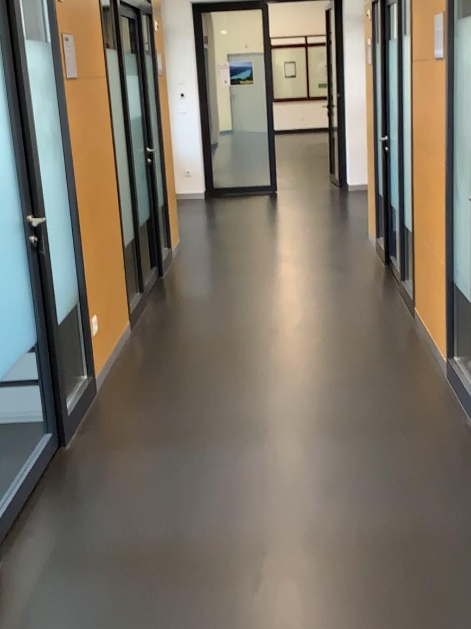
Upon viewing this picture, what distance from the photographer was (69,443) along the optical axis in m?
3.87

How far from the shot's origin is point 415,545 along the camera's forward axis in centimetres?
288

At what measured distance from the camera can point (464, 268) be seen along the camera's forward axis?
3744 millimetres

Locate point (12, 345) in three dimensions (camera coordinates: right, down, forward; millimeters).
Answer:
(-827, 114, 3281)

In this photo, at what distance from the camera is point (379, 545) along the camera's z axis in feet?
9.51

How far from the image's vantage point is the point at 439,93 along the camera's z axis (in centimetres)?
423

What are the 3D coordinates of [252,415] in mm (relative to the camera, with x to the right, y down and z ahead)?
(81, 463, 4050)

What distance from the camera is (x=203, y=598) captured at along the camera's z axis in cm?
269

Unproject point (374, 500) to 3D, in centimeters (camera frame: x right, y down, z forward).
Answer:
(51, 68, 319)

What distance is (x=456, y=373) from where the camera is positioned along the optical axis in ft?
13.5

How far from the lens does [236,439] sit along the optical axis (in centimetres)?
380

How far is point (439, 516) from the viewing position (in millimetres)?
3046

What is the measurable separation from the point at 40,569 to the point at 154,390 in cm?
164
